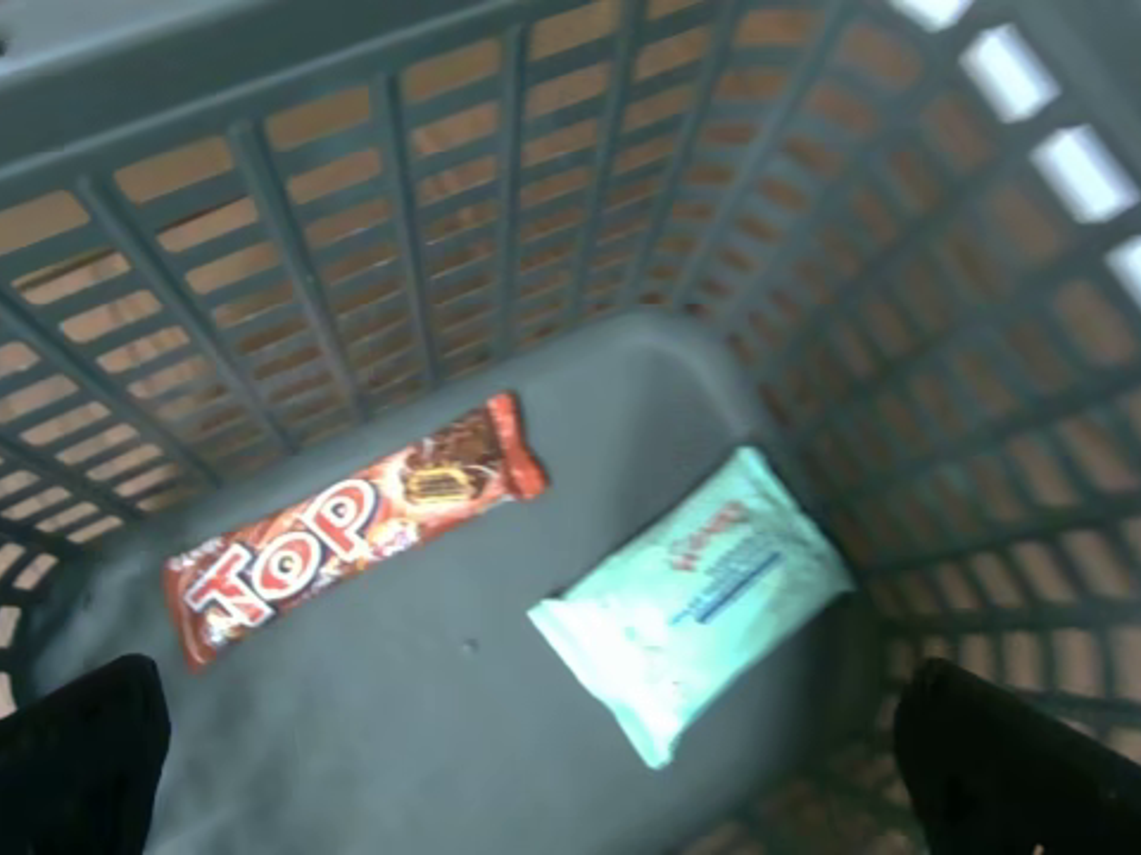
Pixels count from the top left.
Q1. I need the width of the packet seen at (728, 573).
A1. 3.0 inches

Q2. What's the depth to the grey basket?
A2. 8.1 inches

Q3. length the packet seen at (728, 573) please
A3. 5.0 inches

